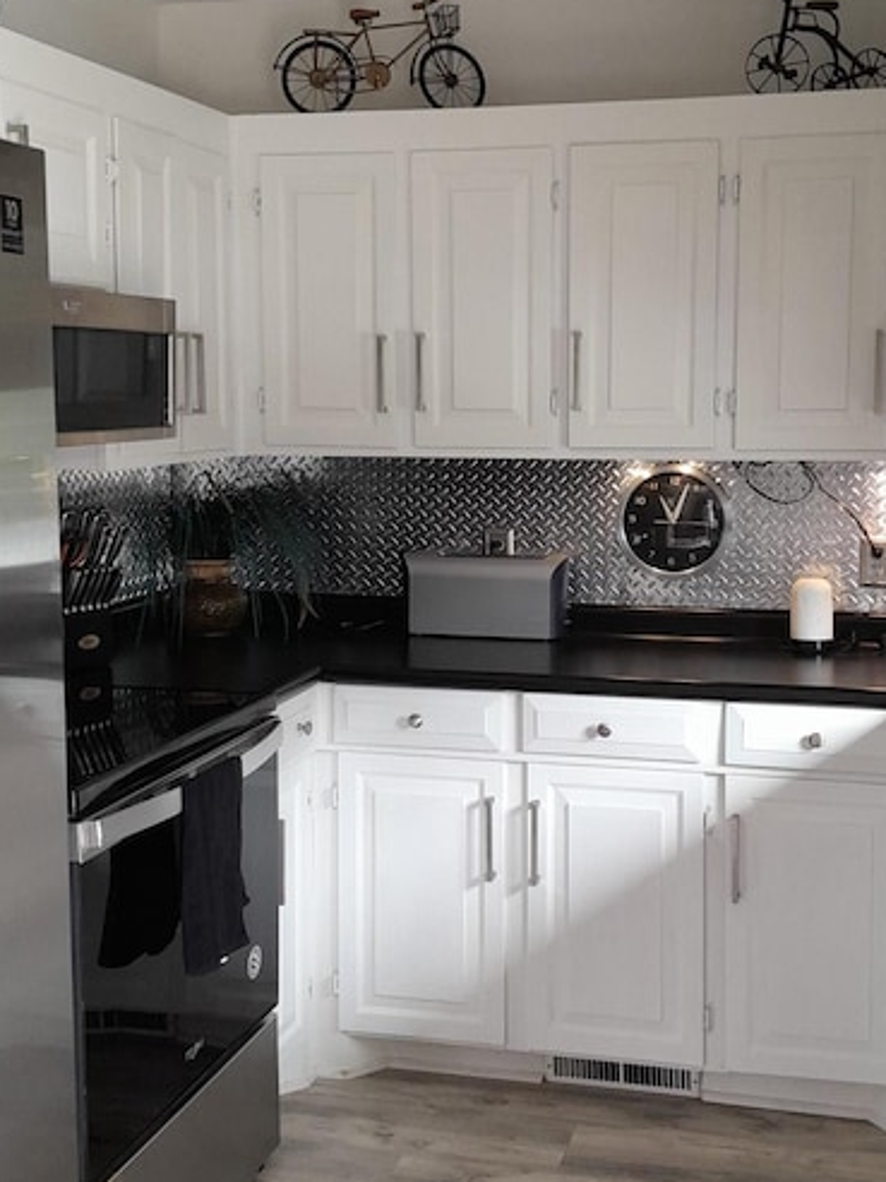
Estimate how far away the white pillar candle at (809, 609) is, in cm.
347.5
